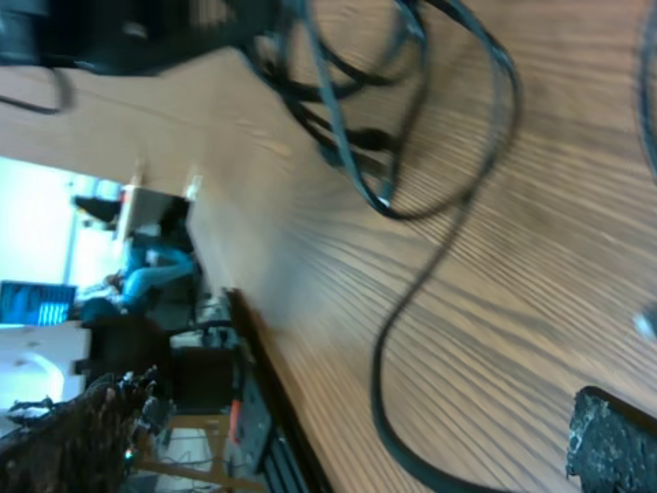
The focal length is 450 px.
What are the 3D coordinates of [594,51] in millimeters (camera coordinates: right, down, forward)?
(124, -91, 197)

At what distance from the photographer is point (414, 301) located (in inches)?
11.18

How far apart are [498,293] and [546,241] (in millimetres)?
37

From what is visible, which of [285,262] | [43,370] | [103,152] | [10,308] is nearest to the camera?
[43,370]

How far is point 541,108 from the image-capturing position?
220 mm

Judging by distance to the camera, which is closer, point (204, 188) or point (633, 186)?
point (633, 186)

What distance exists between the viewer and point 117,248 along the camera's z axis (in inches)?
144.25

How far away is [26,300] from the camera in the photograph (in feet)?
8.27

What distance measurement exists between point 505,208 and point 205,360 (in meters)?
0.33

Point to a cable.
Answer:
[377, 371]

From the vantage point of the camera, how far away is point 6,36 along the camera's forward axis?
0.18m

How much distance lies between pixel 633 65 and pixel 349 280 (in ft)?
0.77

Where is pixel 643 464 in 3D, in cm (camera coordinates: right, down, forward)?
(5.2, 3.6, 7.0)

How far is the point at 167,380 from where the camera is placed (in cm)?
41.3

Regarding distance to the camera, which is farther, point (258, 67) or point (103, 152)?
point (103, 152)

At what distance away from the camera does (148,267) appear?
3526mm

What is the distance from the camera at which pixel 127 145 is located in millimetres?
877

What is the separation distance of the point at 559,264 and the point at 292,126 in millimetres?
381
